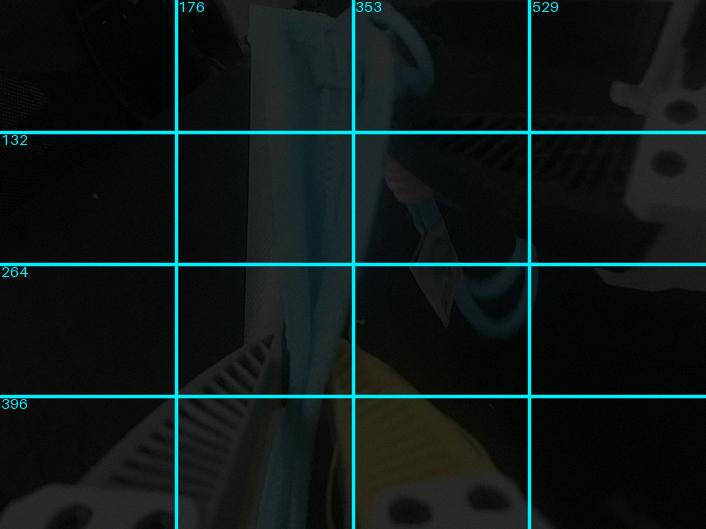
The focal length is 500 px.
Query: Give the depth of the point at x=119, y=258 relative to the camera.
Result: The point at x=119, y=258 sits 379mm from the camera.
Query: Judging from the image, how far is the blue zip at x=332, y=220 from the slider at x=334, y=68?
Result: The real-world distance between the blue zip at x=332, y=220 and the slider at x=334, y=68 is approximately 34mm.
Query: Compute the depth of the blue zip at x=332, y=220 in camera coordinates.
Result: The camera sees the blue zip at x=332, y=220 at a depth of 119mm.
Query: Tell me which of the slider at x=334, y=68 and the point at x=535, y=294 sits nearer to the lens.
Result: Comparing the slider at x=334, y=68 and the point at x=535, y=294, the smaller distance from the camera belongs to the slider at x=334, y=68.
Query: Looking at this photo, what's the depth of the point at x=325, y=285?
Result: The camera sees the point at x=325, y=285 at a depth of 118mm.
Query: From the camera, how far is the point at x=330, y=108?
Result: Along the camera's viewing axis, the point at x=330, y=108 is 104mm out.
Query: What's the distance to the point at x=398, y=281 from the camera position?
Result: The distance between the lens and the point at x=398, y=281 is 299mm.
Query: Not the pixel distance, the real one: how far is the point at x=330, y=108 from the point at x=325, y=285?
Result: The point at x=330, y=108 and the point at x=325, y=285 sit about 40mm from each other.
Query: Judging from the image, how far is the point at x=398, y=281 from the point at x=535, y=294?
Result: distance from the point at x=398, y=281 to the point at x=535, y=294 is roughly 76mm
